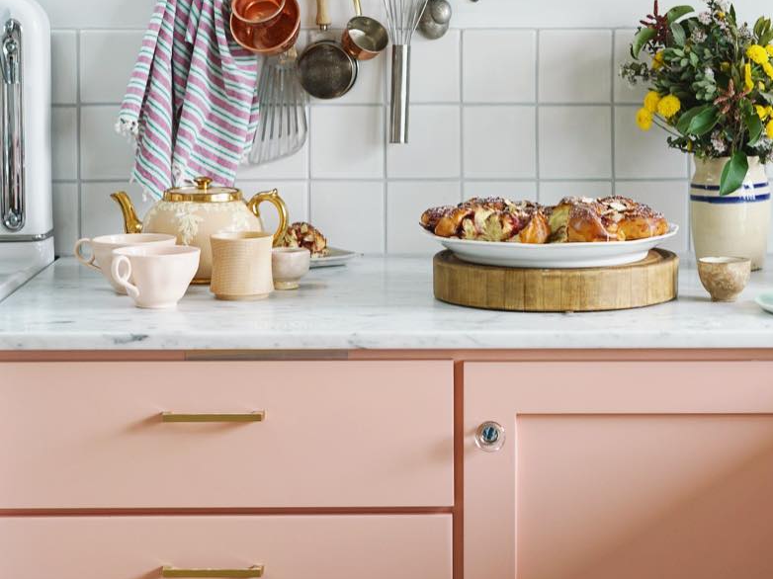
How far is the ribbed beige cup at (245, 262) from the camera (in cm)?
211.7
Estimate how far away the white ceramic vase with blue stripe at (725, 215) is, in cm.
229.1
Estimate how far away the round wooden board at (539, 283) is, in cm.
201.0
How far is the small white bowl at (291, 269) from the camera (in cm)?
219.5
